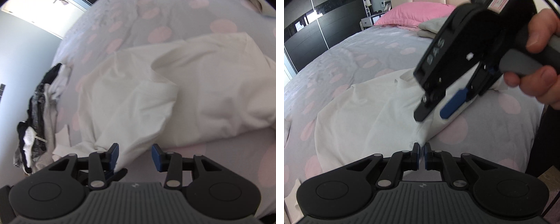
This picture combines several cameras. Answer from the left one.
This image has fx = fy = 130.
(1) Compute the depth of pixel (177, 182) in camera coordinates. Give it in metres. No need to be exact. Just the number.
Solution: 0.06
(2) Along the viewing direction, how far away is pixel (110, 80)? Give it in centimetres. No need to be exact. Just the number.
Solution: 31
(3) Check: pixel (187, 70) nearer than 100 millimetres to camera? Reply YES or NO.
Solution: NO
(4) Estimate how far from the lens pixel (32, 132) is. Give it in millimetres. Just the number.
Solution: 425
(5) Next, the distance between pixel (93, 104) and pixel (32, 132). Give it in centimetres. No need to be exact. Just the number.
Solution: 35
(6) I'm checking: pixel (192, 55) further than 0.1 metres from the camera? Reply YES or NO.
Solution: YES
